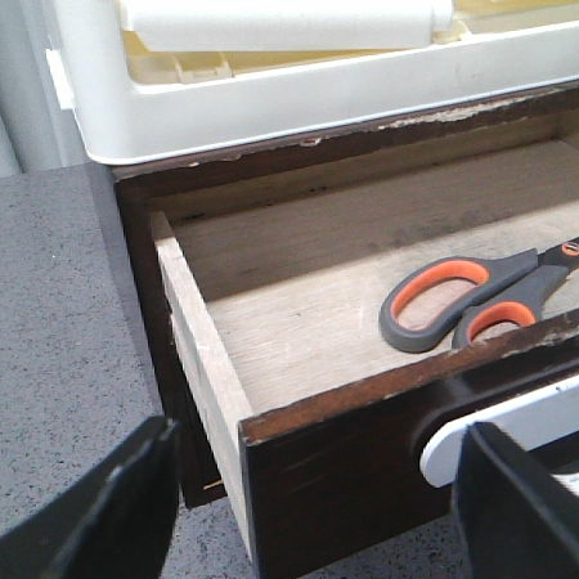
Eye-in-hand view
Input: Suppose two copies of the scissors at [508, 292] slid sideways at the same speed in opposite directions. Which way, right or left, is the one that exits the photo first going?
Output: right
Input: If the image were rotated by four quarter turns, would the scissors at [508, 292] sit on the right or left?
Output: right
